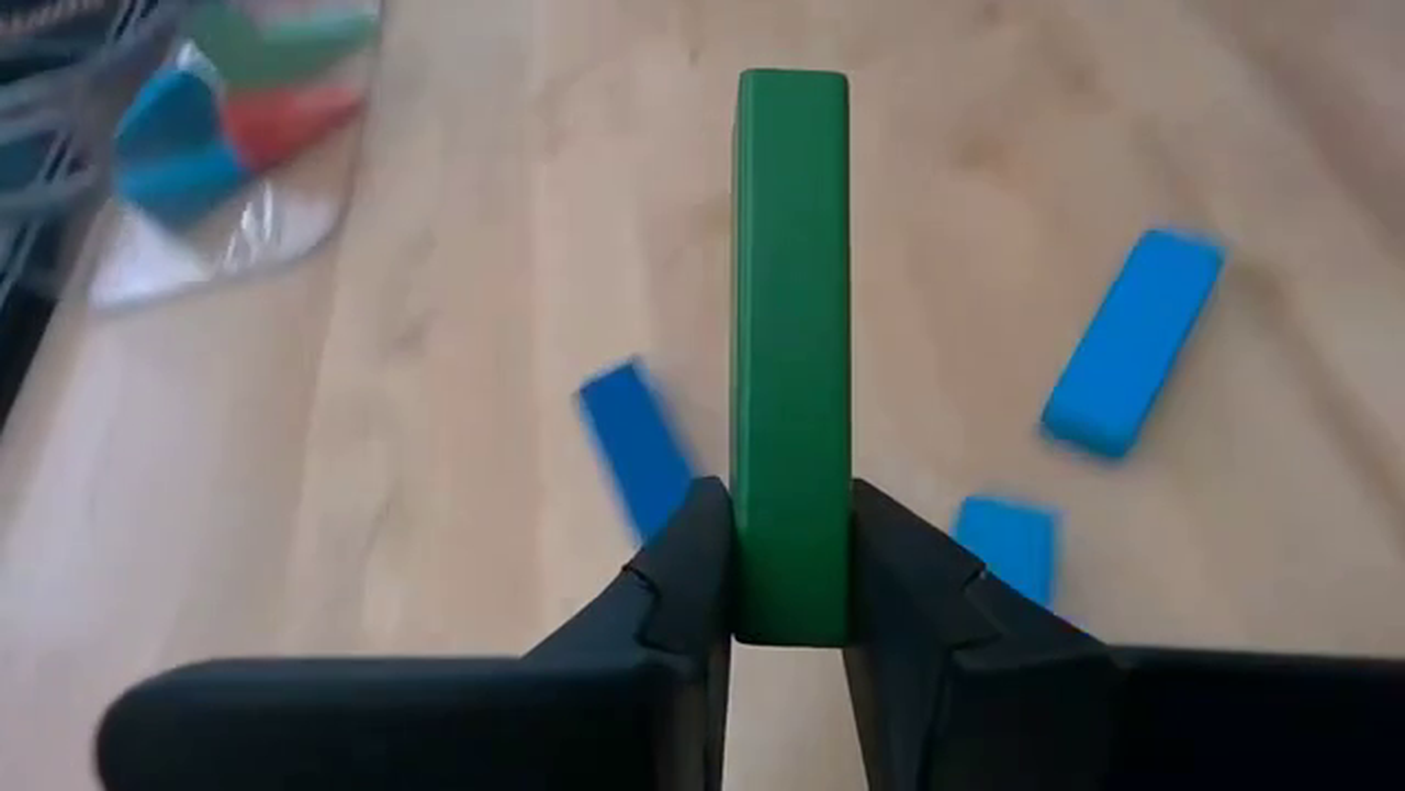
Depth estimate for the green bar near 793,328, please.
Somewhere near 3.6 in.

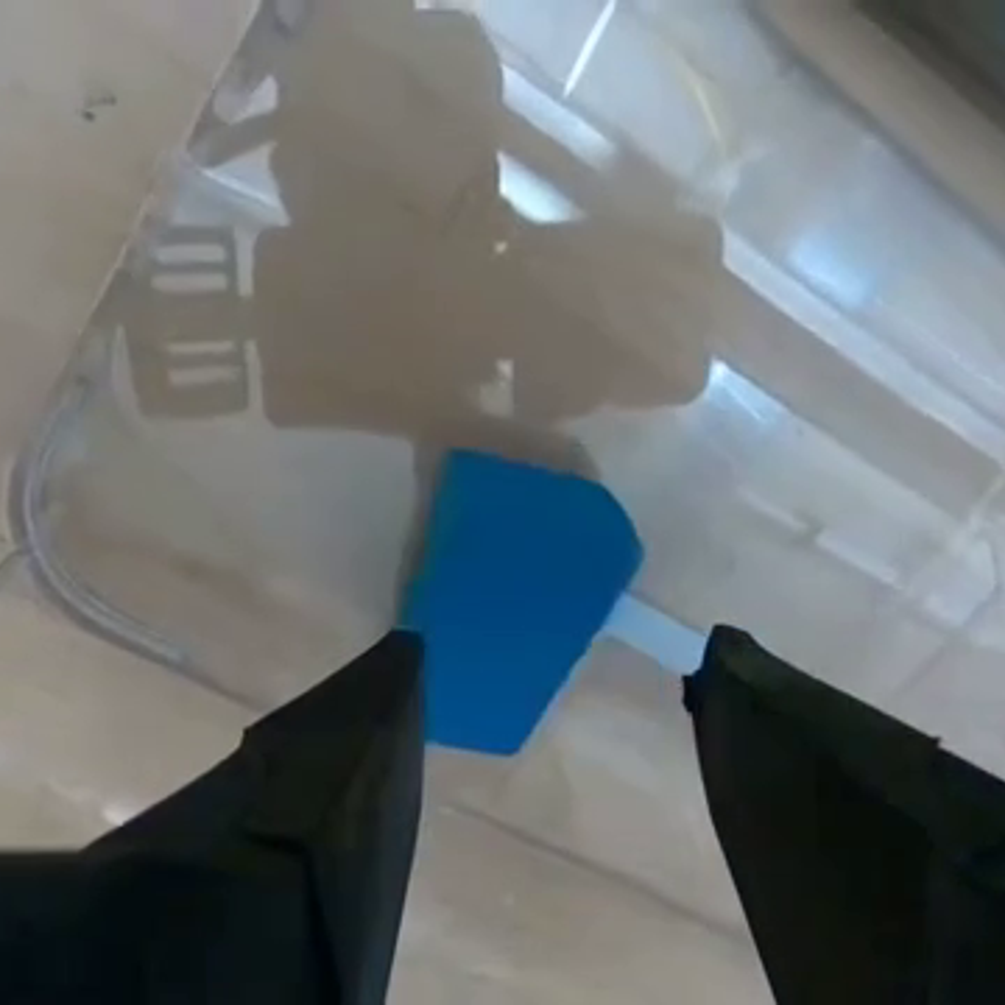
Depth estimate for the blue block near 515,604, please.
Somewhere near 6.0 in.

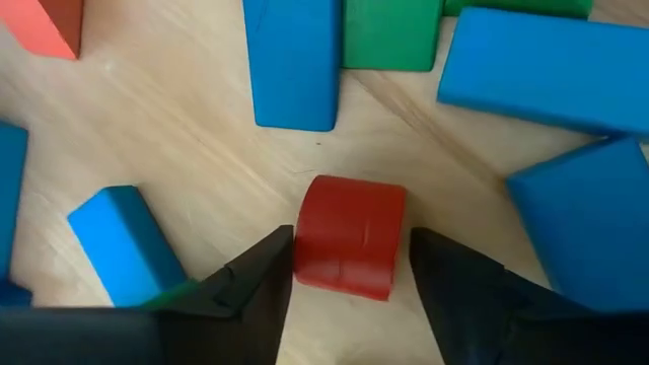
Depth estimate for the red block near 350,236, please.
Somewhere near 3.7 in.

